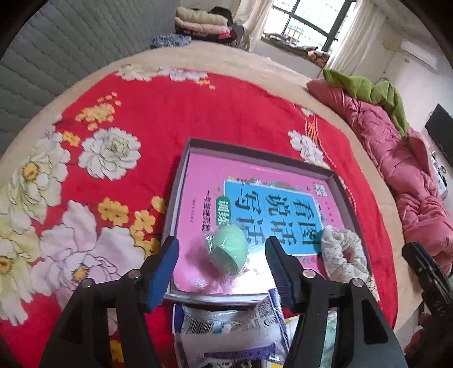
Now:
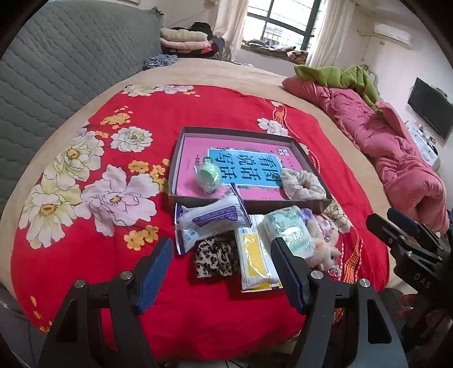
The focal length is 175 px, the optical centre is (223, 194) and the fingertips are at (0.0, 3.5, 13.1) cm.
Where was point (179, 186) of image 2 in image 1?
[178, 262]
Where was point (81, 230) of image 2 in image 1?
[43, 314]
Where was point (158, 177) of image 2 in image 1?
[144, 237]
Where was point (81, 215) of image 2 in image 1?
[39, 290]
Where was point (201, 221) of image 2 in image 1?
[218, 357]
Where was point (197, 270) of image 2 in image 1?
out of view
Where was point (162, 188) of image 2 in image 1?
[150, 258]
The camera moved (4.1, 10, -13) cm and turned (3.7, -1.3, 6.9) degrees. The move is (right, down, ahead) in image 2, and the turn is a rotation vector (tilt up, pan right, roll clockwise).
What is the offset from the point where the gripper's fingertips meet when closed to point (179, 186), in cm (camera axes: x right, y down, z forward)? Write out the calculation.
In image 1: (178, 262)
Lens distortion: small
Without the rotation = (178, 262) rotated by (-3.7, 1.3, -6.9) degrees = (190, 280)
Parallax in y = 280 - 186 = 94 px
Pixels from centre = 280 - 194 = 86 px
Depth = (focal length * move down - pixels from centre * move ahead) / parallax = (175 * 10 - 86 * (-13)) / 94 = (1750 - (-1118)) / 94 = 2868 / 94 = 30.5 cm
Right of the camera: about -7.8 cm
Down from the camera: about -1.3 cm
From the fingertips = (right, down, depth) - fingertips = (-7.8, -1.3, 30.5) - (0.0, 3.5, 13.1) = (-7.8, -4.8, 17.4) cm
Between the fingers? no
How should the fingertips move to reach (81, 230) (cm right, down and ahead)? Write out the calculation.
In image 1: (43, 314)
Lens distortion: too large to triangulate
Estimated depth: about 19.9 cm
Right of the camera: about -21.8 cm
Down from the camera: about 5.6 cm
From the fingertips = (right, down, depth) - fingertips = (-21.8, 5.6, 19.9) - (0.0, 3.5, 13.1) = (-21.8, 2.1, 6.8) cm
Between the fingers? no
